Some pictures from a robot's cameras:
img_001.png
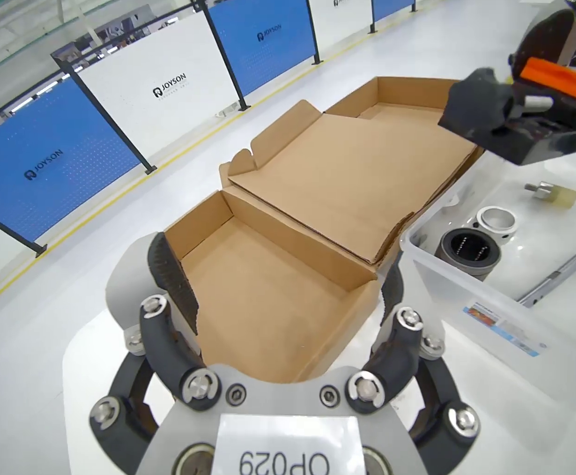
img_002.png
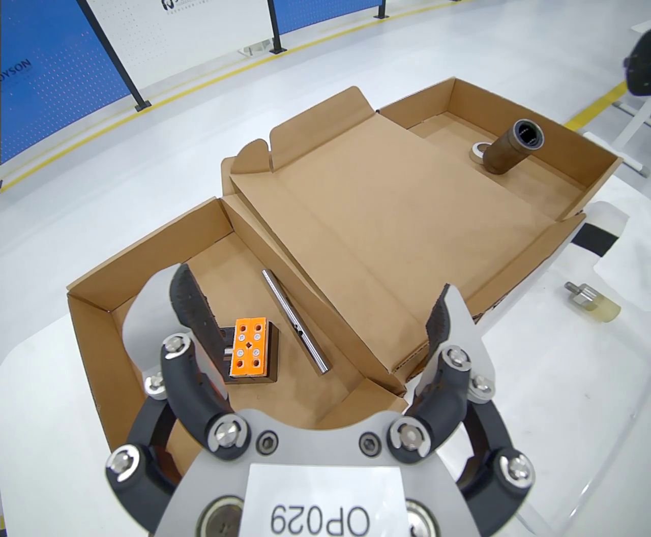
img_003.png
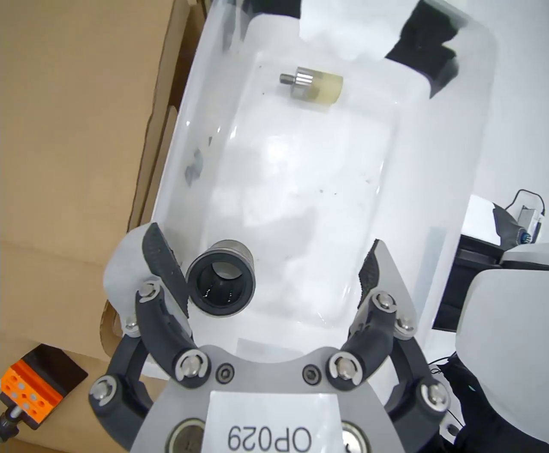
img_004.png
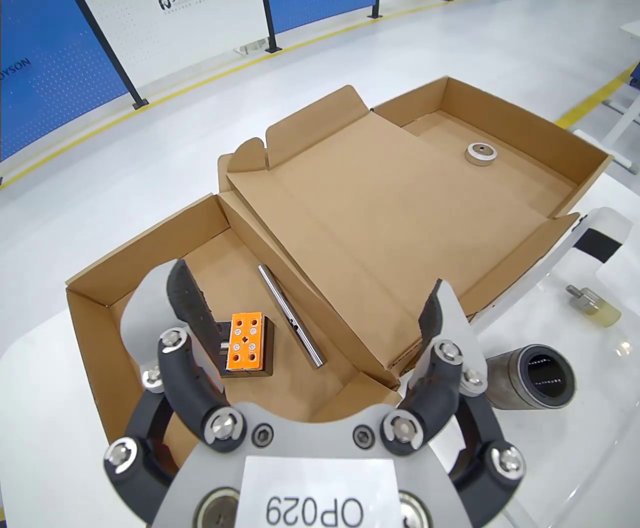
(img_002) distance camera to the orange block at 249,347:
237 mm
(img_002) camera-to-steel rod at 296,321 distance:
286 mm
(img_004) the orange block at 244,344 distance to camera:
235 mm
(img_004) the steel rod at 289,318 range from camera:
286 mm
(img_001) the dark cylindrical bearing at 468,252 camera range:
224 mm
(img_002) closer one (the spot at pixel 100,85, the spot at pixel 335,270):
the spot at pixel 335,270
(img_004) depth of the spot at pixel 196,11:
1971 mm
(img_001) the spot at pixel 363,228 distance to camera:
273 mm
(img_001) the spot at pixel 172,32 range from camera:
2154 mm
